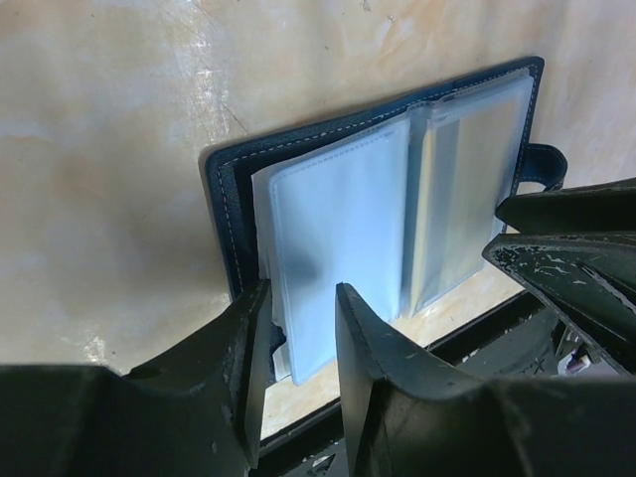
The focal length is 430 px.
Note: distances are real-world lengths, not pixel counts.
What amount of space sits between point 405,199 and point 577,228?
85 mm

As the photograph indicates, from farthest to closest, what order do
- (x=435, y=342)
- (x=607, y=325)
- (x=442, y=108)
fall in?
(x=435, y=342) > (x=607, y=325) > (x=442, y=108)

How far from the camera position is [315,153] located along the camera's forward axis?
13.0 centimetres

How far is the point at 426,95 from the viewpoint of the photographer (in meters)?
0.159

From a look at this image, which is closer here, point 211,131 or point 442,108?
point 211,131

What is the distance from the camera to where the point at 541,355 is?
1.237 feet

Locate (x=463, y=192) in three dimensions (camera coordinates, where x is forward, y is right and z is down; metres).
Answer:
(0.184, 0.061, -0.020)

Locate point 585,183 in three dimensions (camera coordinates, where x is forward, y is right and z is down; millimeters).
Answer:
(283, 173, -36)

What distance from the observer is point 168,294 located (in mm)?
132

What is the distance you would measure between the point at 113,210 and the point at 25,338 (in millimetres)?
43

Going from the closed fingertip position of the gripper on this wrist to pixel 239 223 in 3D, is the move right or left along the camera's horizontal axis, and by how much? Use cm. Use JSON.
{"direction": "left", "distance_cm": 1.8}

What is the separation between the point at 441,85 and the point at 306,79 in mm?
61

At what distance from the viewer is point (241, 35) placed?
0.111 metres

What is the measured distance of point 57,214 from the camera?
103mm

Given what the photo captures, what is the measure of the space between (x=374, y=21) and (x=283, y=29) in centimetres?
3.3

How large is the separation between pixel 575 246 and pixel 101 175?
164 millimetres

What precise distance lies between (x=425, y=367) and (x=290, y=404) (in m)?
0.136

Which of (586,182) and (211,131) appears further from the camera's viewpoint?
(586,182)

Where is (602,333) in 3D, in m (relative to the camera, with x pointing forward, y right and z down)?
(0.177, 0.115, 0.038)

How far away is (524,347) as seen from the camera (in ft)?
1.139

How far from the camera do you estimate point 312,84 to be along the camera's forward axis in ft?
0.427

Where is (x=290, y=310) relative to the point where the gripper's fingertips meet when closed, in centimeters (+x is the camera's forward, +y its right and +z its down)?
(0.0, -0.3, 0.6)

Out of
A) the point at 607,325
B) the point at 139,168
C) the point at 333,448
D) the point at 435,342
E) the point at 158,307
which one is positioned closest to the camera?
the point at 139,168

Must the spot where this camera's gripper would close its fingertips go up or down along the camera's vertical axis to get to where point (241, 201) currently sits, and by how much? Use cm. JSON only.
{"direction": "up", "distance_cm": 3.1}

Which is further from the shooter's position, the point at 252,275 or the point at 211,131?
the point at 252,275

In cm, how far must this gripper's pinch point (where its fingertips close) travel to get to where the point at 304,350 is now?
2.8

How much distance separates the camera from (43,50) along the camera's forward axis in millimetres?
87
